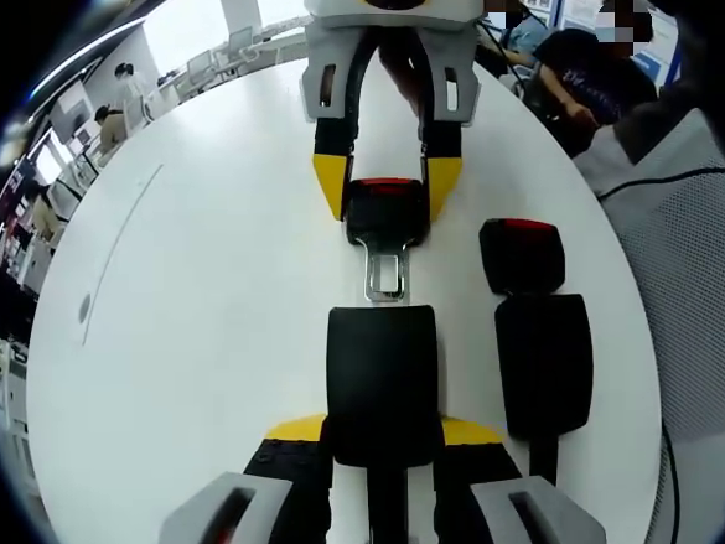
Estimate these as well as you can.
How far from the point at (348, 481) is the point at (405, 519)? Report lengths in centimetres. approximately 3.8 centimeters
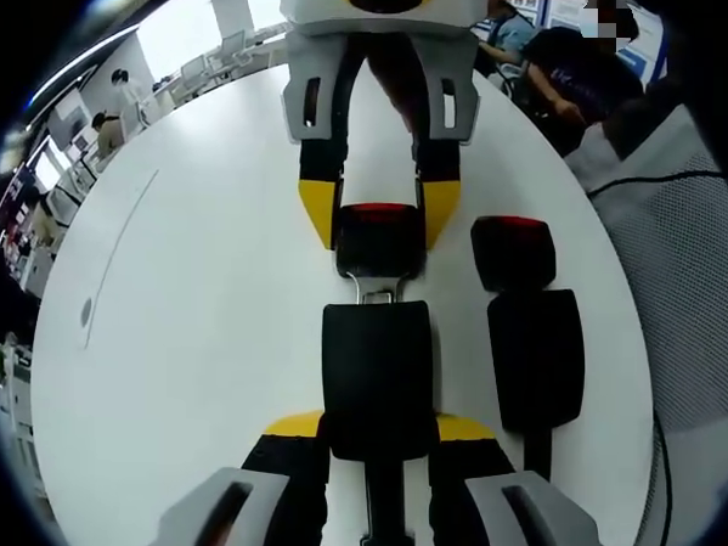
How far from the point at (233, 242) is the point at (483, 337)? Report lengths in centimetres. approximately 19.4 centimeters
